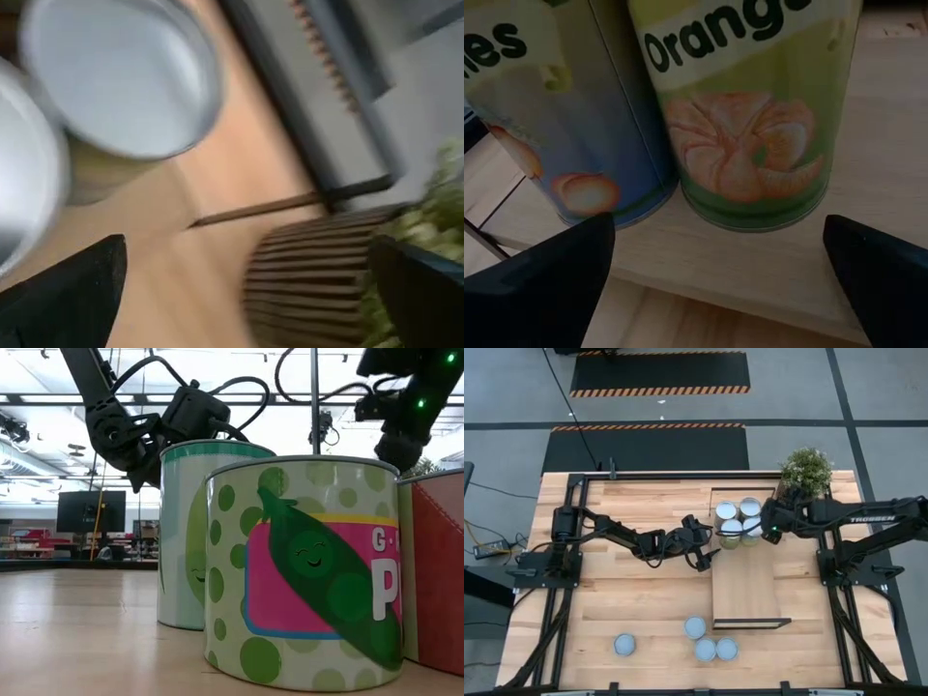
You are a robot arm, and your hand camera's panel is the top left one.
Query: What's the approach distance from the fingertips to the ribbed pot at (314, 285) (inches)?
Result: About 4.0 in.
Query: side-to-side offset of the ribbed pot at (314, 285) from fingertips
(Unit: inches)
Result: Approximately 2.0 in right.
